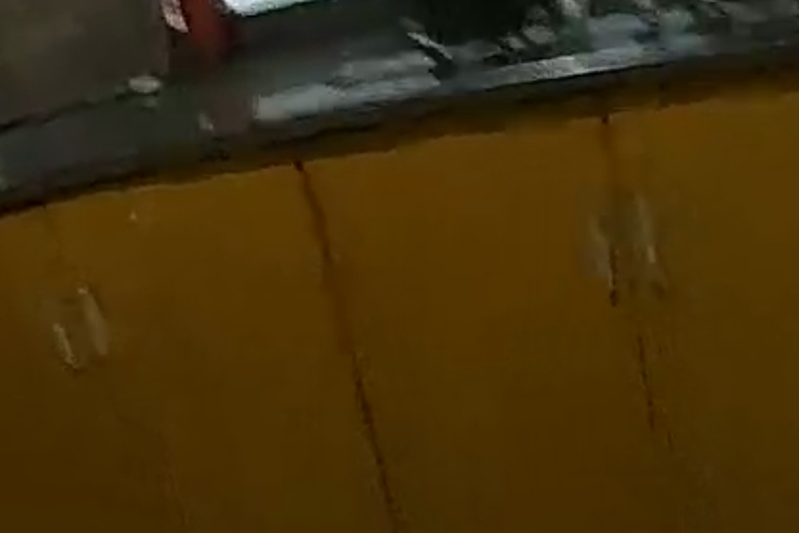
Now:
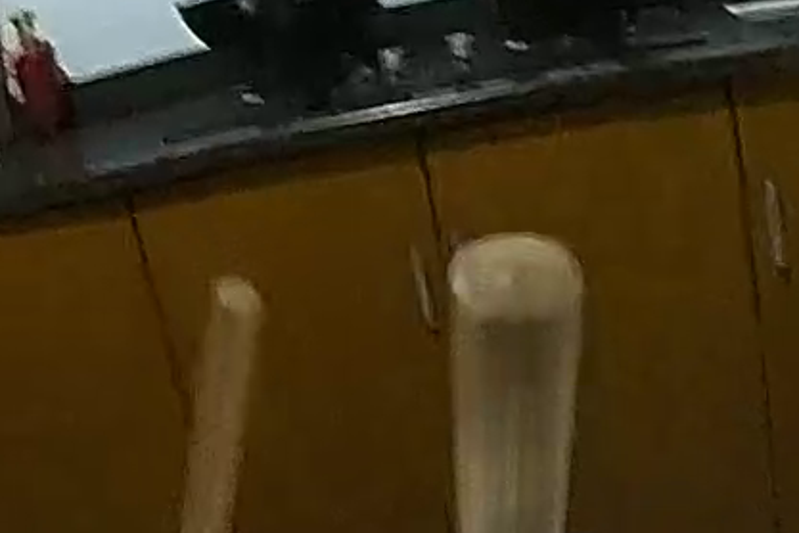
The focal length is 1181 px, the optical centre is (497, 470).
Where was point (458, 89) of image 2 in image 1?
[642, 44]
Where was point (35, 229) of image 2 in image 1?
[200, 175]
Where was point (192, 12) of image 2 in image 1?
out of view
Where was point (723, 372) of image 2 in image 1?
out of view
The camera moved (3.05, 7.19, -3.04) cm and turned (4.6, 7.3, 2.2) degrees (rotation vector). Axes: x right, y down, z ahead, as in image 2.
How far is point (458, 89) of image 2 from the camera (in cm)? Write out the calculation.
Match in image 1: (642, 44)
Lens distortion: too large to triangulate
Estimated depth: about 138.8 cm
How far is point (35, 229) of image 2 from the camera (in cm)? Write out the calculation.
Match in image 1: (200, 175)
Lens distortion: too large to triangulate
Estimated depth: about 144.3 cm
